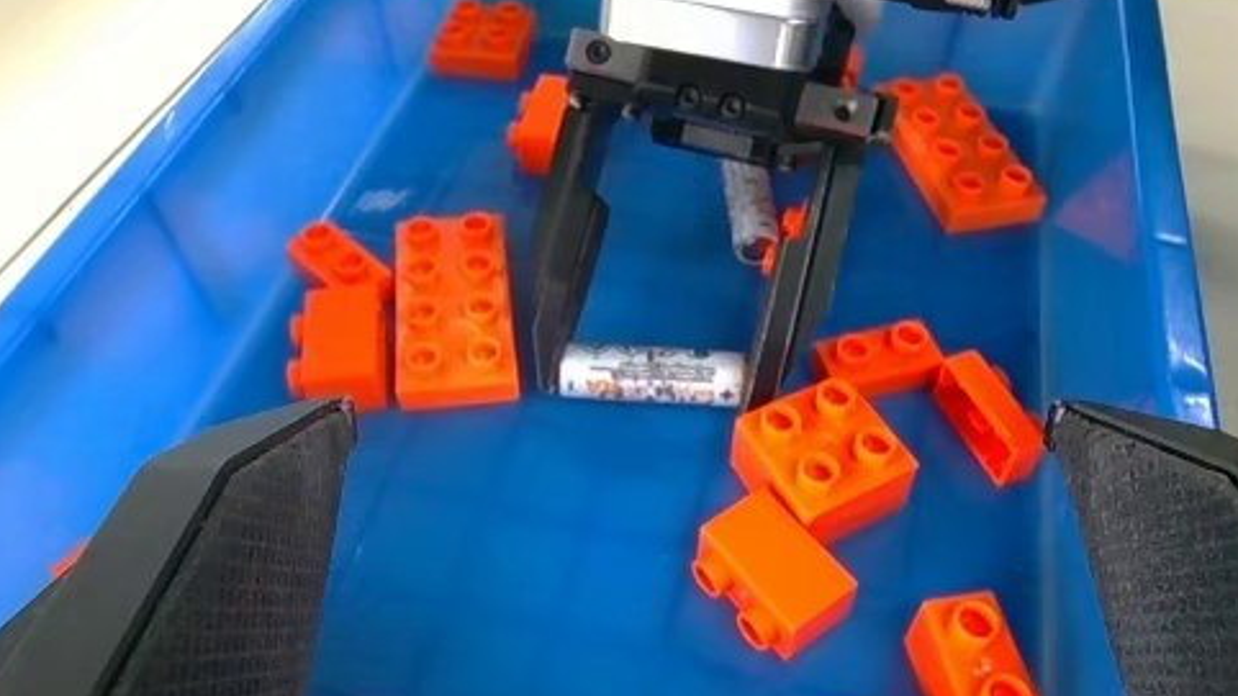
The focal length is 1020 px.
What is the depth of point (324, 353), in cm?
24.7
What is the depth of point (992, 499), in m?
0.232
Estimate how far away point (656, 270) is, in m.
0.280
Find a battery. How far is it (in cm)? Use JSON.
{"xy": [597, 371], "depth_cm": 24.7}
